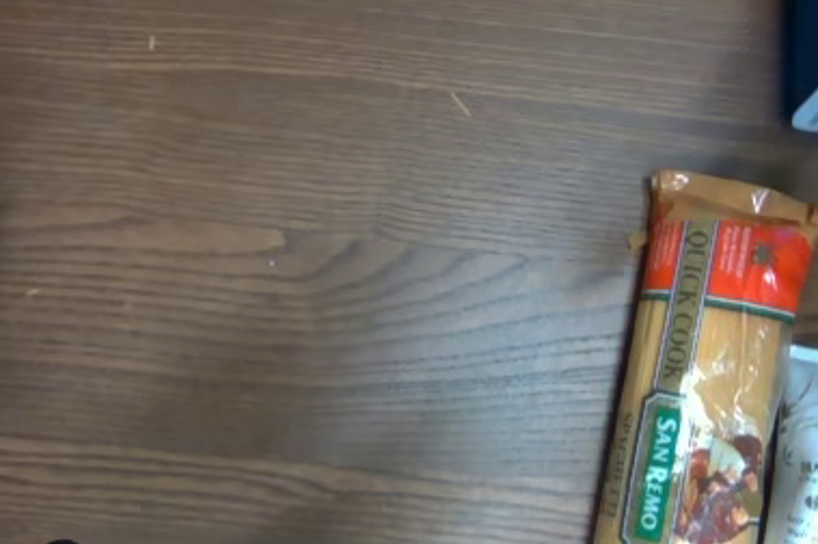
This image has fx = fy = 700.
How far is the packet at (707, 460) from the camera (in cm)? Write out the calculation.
Real size ~ 7.5 cm
Edges: (611, 443), (762, 470)
Apparent size = sqrt((762 - 611)**2 + (470 - 443)**2) = 153 px
Distance = focal length * real size / apparent size = 700 * 7.5 / 153 = 34.3 cm
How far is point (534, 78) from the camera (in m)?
0.40
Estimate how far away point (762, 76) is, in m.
0.41
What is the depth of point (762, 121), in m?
0.41
